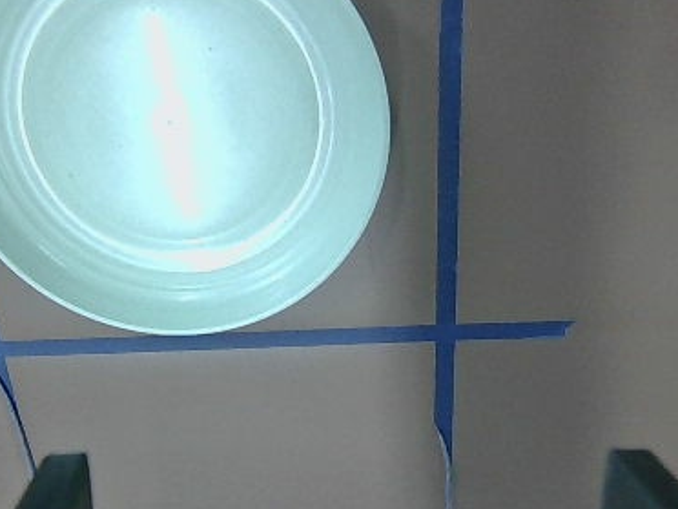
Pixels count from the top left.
Measured in 3D, the distance from the surface at (547, 446) to the surface at (19, 110) is three hundred twenty millimetres.
Looking through the camera, the surface at (403, 309) is about four hundred thirty millimetres away.
The distance from the camera to the surface at (677, 121) comes out to three hundred eighty-eight millimetres.
From where the picture was taken, the surface at (88, 208) is about three hundred ninety-six millimetres away.
The range from the camera to the surface at (547, 446) is four hundred sixty-eight millimetres.
Measured from the camera, the surface at (631, 245) is four hundred fifteen millimetres away.
The distance from the camera to the surface at (19, 110) is three hundred seventy-three millimetres.
The distance from the camera to the surface at (135, 62) is three hundred sixty-seven millimetres.
